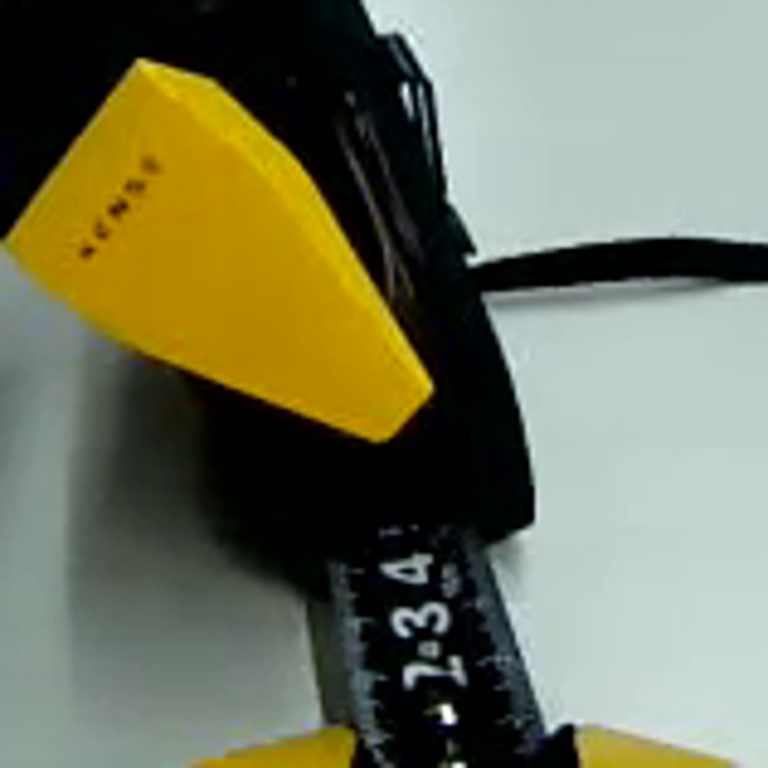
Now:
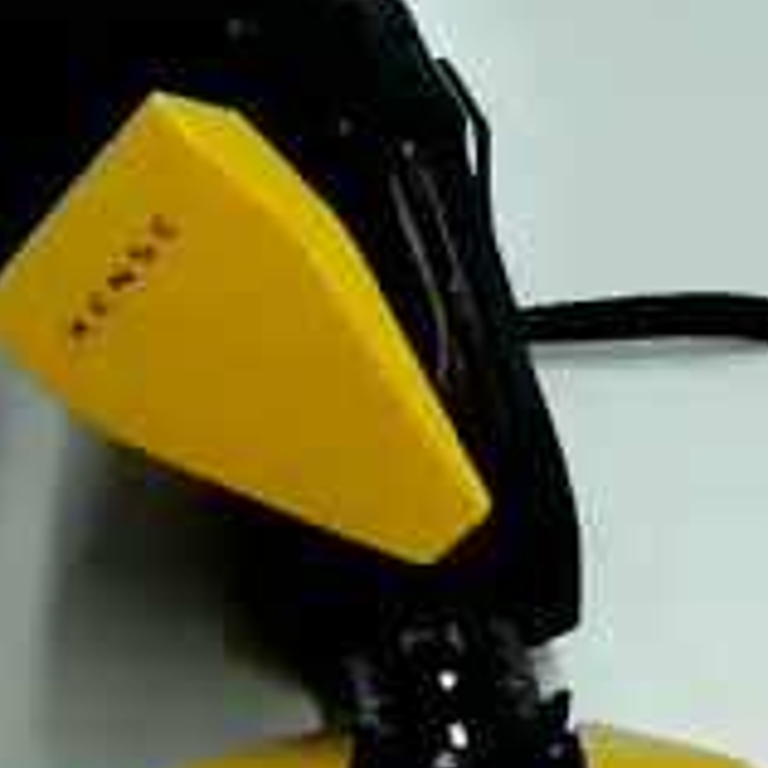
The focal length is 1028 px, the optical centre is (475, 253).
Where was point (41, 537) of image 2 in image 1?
[63, 505]
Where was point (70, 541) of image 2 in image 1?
[90, 507]
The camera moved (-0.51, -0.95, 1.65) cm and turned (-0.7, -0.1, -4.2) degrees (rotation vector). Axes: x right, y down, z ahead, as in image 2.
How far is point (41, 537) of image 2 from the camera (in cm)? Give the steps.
In image 1: (63, 505)
Lens distortion: too large to triangulate
Depth ≈ 15.8 cm
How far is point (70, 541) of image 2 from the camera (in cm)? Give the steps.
In image 1: (90, 507)
Lens distortion: too large to triangulate
Depth ≈ 15.8 cm
